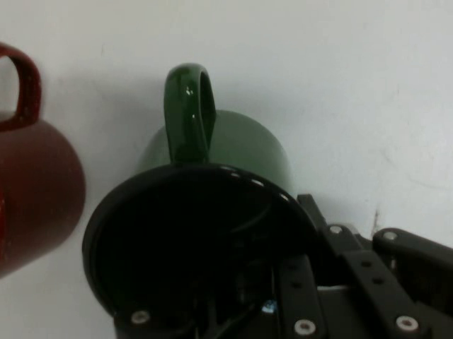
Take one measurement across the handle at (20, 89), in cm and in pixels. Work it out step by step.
Real size: about 4.0 cm
Endpoints: (20, 51), (20, 127)
Size in the image = 127 - 51 = 76 px
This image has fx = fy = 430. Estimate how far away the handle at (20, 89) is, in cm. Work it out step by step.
Depth = focal length * real size / size in the image = 430 * 4.0 / 76 = 22.6 cm
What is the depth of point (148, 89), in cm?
24.6
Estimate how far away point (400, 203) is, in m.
0.240
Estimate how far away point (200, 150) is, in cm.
14.2
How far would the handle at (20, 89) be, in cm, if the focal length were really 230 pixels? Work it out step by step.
Depth = focal length * real size / size in the image = 230 * 4.0 / 76 = 12.1 cm
